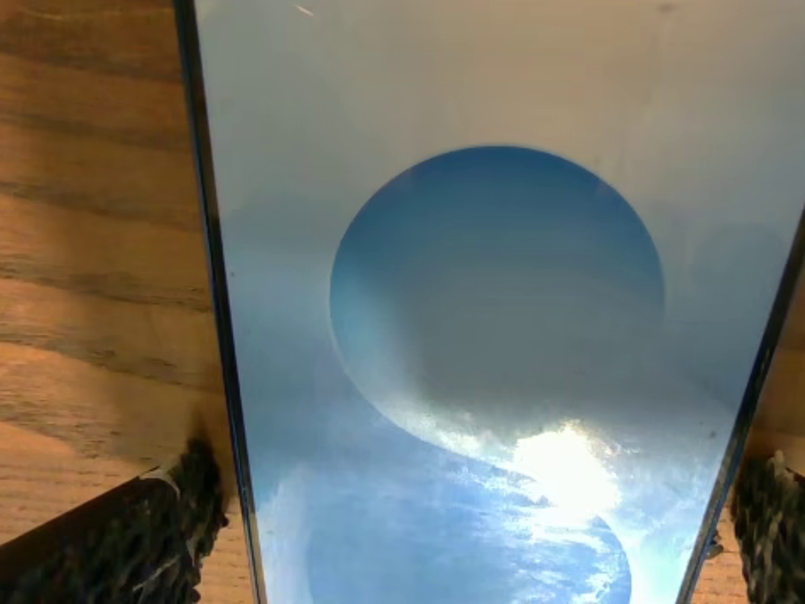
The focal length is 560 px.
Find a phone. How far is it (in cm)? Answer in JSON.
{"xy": [516, 170], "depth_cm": 6.8}
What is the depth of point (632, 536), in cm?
9.5
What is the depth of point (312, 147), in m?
0.07
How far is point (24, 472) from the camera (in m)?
0.10
